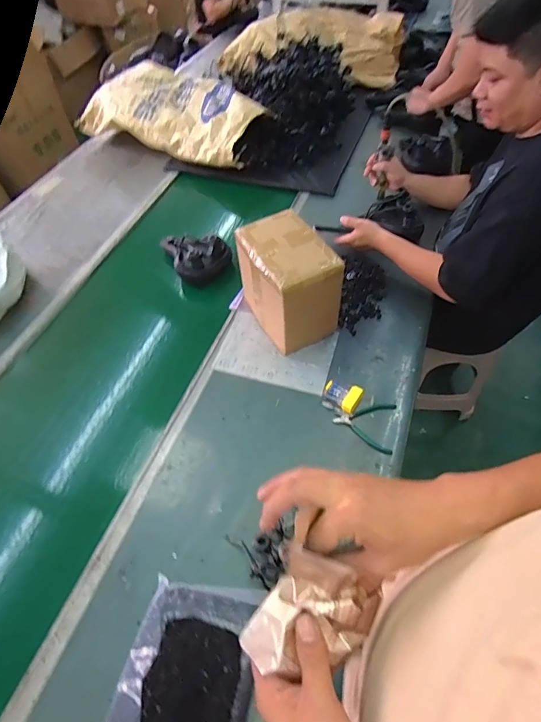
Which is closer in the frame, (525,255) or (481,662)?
(481,662)

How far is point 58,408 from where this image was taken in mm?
1026

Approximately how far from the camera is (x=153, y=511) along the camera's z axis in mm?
828

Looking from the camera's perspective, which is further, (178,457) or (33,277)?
(33,277)

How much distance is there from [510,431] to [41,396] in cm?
163.6

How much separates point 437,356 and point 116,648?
1176 mm

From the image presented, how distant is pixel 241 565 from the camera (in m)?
0.777

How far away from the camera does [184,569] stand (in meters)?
0.778

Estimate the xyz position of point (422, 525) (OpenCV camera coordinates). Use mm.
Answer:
(126, 136, 335)

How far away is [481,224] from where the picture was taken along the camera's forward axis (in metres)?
0.959

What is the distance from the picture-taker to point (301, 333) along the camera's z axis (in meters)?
0.992

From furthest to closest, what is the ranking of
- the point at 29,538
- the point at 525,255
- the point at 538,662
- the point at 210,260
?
1. the point at 210,260
2. the point at 525,255
3. the point at 29,538
4. the point at 538,662

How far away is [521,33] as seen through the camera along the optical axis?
0.856 metres

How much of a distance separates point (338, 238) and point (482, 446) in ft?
3.312

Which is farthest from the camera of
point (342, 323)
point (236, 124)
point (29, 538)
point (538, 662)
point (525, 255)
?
point (236, 124)

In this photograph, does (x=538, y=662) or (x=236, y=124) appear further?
(x=236, y=124)

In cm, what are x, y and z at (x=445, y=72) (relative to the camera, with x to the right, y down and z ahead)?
(69.0, -113.9, 158.4)

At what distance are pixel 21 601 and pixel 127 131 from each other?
1578 millimetres

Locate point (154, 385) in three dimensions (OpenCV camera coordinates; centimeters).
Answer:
(-30.7, 6.6, 106.3)

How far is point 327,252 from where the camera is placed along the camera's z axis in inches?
36.18

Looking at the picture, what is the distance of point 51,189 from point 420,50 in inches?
72.50

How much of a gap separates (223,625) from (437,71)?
1996mm

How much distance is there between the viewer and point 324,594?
356mm
